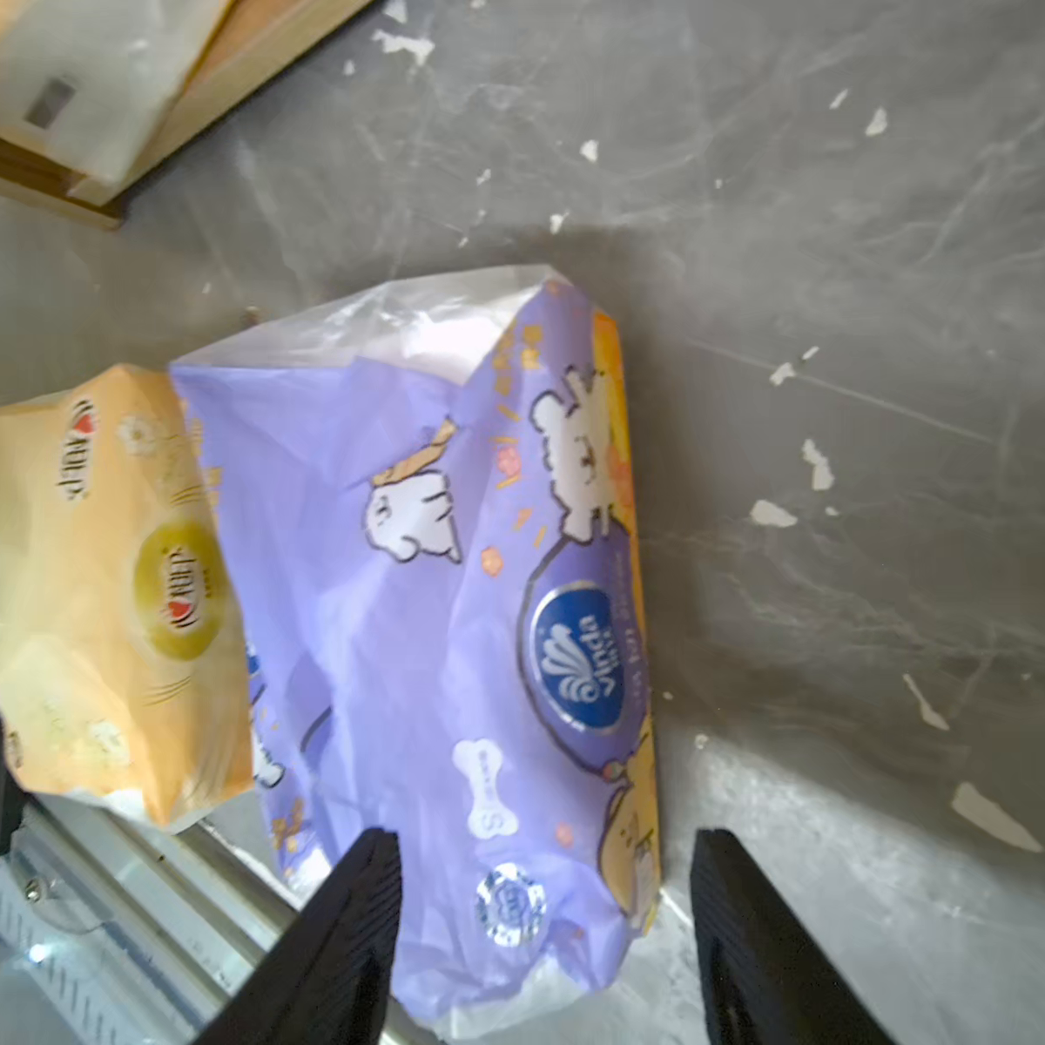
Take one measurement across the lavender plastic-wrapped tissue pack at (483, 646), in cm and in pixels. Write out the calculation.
True size ≈ 9.2 cm
Edge pixels: (253, 695), (641, 614)
Size in the image = √((641 - 253)² + (695 - 614)²) = 396 px
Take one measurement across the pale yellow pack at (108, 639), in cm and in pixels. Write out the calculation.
True size ≈ 12.5 cm
Edge pixels: (42, 397), (160, 825)
Size in the image = √((160 - 42)² + (825 - 397)²) = 444 px
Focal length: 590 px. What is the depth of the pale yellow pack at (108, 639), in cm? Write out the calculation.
Depth = focal length · true size / size in the image = 590 · 12.5 / 444 = 16.6 cm
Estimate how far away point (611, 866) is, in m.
0.116
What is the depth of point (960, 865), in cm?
12.1
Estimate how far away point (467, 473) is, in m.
0.116
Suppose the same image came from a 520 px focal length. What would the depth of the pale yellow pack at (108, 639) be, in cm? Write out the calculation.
Depth = focal length · true size / size in the image = 520 · 12.5 / 444 = 14.6 cm
